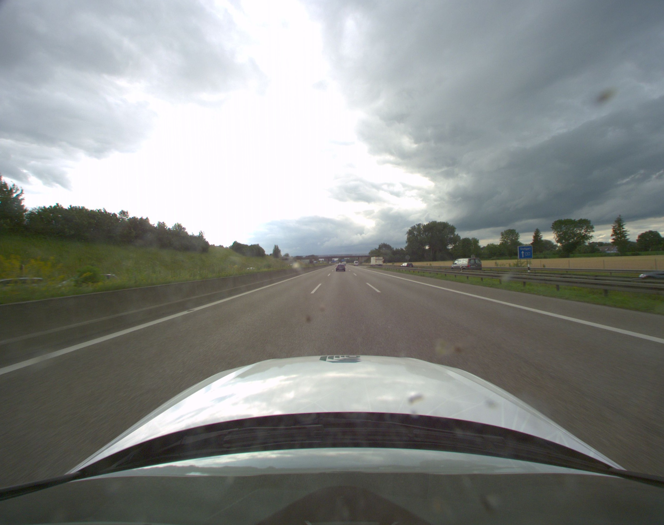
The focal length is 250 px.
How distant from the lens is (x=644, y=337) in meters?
4.76

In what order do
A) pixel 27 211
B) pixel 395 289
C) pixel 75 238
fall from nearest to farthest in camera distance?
1. pixel 395 289
2. pixel 27 211
3. pixel 75 238

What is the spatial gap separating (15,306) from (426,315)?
28.9ft

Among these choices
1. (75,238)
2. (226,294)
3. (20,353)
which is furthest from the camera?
(75,238)

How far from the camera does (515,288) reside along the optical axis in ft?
42.5

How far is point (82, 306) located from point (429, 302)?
32.8ft

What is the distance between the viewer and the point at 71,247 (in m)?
36.4

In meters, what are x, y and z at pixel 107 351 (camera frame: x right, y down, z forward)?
(-4.23, 1.65, 4.59)

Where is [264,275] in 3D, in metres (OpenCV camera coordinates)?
(-5.58, 1.12, 19.27)

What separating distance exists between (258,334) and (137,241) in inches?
2384

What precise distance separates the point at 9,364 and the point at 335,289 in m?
11.7

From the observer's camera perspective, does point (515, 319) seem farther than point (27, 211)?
No

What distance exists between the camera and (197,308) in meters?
9.11

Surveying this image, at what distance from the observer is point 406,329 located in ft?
18.7

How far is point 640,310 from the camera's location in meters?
7.34

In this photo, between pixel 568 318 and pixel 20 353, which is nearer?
pixel 20 353

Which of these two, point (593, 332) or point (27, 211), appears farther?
point (27, 211)

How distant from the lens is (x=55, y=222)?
36.5m

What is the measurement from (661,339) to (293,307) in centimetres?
868

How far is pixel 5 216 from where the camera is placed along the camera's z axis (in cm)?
3113

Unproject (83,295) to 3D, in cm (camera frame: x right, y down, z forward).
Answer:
(-601, 80, 590)

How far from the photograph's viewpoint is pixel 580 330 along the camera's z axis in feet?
17.7

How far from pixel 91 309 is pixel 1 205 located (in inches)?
1782
